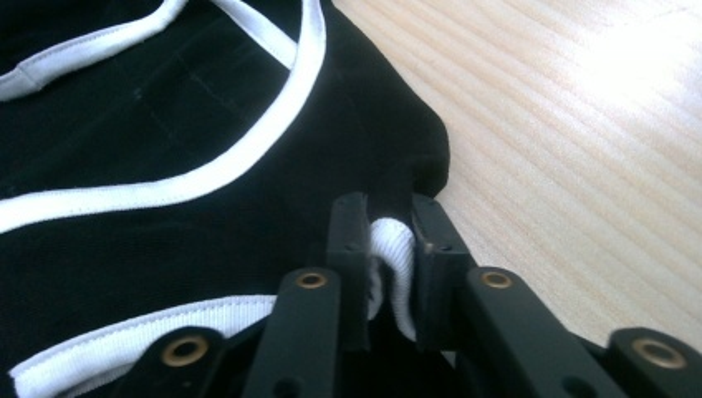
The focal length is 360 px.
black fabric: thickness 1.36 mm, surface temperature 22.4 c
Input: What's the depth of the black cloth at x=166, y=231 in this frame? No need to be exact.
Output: 10cm
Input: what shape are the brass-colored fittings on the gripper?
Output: they're round rings with a hole in the middle.
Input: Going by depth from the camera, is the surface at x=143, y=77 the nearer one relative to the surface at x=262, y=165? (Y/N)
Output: N
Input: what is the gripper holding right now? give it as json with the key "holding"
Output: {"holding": "white trim of a black cloth"}
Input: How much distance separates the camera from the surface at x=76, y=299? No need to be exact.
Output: 9cm
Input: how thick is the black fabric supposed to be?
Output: 1.36 mm
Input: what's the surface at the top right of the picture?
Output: a light wooden tabletop
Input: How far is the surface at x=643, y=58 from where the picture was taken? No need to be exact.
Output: 14cm
